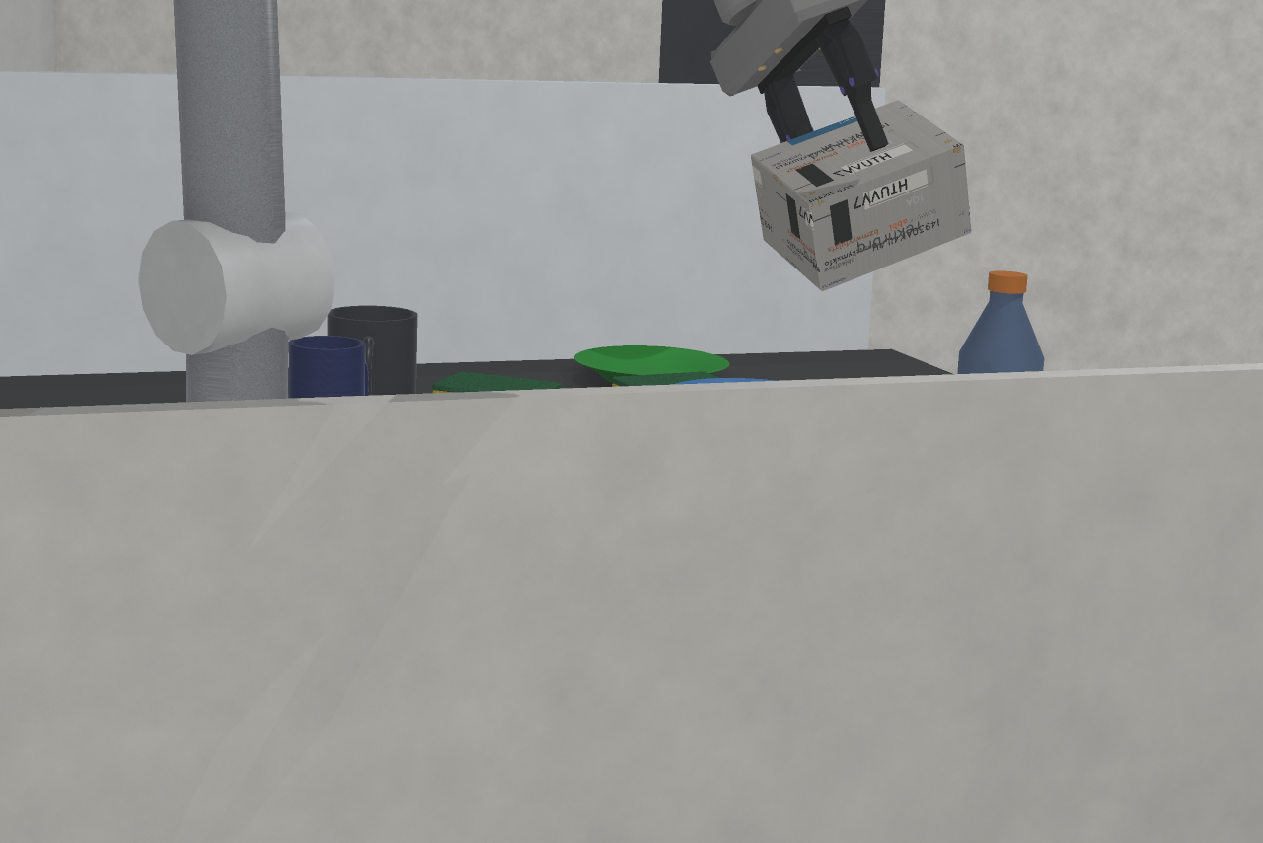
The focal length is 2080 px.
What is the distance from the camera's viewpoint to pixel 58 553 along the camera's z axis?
119.9 centimetres

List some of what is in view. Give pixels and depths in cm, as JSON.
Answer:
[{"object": "box", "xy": [861, 195], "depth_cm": 114.8}]

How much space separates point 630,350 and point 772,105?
1.049 m

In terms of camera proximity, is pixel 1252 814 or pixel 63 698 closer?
pixel 63 698

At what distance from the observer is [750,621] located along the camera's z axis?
1372mm

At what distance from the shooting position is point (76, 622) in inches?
47.71

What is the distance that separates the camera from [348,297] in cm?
230.0

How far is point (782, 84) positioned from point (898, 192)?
12.2 centimetres

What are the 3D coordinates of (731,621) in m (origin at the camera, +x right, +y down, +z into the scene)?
(0.066, 0.131, 1.367)

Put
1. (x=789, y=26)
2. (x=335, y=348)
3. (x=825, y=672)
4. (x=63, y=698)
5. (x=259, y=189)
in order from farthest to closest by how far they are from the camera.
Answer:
(x=335, y=348) → (x=259, y=189) → (x=825, y=672) → (x=63, y=698) → (x=789, y=26)

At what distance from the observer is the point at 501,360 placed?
2.380 metres

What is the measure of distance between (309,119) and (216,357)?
0.780 meters

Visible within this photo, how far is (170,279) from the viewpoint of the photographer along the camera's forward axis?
1.503 metres

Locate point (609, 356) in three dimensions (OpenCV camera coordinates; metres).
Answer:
(-0.024, -0.070, 2.273)

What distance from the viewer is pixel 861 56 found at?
3.695 feet

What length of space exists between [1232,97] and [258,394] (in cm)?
383.0

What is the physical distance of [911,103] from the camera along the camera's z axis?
5.127 m

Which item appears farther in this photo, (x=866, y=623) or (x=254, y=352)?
(x=254, y=352)
